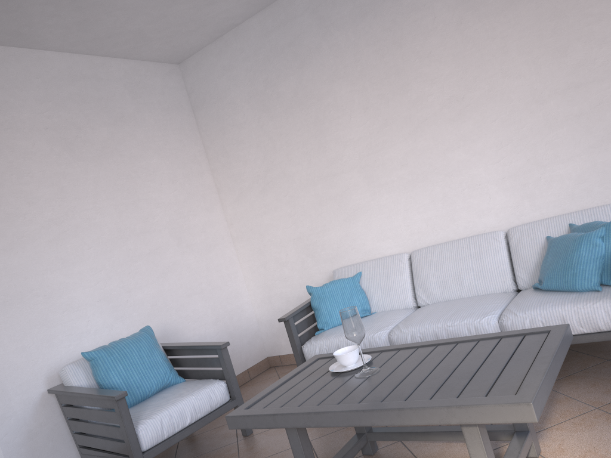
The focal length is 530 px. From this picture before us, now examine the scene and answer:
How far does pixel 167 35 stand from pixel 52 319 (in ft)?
7.58

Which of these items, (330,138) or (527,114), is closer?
(527,114)

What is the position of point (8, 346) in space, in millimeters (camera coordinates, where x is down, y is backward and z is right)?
(700, -3144, -1767)

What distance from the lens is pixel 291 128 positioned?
4274 mm

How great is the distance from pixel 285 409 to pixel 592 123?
243 centimetres

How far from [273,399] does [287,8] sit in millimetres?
3048

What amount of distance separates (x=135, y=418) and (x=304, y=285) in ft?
6.23

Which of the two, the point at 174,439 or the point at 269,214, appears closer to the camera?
the point at 174,439

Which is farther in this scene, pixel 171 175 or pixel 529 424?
pixel 171 175

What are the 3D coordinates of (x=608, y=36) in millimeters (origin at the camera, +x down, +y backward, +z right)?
(-1083, -2977, 1707)

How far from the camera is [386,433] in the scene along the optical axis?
2461 mm

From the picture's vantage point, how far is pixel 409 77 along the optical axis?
144 inches

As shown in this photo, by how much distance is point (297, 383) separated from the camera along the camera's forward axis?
2.41 m

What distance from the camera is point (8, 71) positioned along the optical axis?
3554 mm

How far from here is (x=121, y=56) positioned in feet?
14.1

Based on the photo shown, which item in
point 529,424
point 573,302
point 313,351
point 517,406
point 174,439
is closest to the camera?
point 517,406

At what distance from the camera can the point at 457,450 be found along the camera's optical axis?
7.65 ft

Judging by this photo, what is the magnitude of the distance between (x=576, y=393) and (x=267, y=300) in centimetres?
275

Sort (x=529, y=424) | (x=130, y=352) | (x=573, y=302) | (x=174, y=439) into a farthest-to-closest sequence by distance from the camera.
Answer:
(x=130, y=352)
(x=174, y=439)
(x=573, y=302)
(x=529, y=424)

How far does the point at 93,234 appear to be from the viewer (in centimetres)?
376

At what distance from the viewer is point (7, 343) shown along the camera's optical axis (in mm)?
3145

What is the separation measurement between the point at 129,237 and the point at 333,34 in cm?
216

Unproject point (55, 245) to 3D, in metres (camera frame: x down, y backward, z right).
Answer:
(0.11, -3.52, -1.66)
